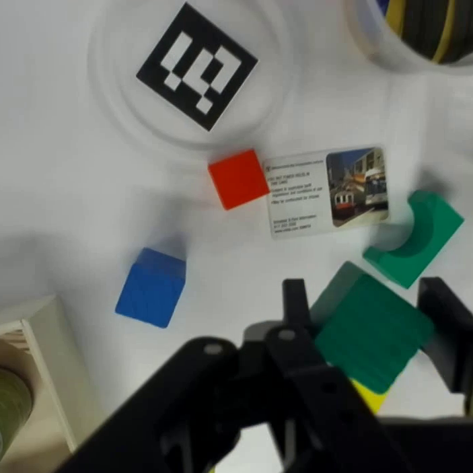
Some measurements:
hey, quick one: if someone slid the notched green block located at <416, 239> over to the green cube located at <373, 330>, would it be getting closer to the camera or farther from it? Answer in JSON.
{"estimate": "closer"}
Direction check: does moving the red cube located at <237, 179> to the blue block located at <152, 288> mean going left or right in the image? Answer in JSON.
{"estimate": "left"}
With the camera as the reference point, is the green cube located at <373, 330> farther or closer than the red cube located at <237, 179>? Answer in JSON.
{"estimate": "closer"}
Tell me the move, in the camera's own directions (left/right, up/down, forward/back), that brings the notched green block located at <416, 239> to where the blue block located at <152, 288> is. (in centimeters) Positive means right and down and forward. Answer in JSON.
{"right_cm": -16.4, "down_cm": 2.7, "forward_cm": -8.0}
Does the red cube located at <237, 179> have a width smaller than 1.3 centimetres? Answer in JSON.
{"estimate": false}
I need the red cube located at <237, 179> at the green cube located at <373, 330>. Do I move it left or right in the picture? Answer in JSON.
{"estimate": "right"}
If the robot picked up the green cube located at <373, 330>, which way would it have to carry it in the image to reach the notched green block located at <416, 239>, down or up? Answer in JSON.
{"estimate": "up"}
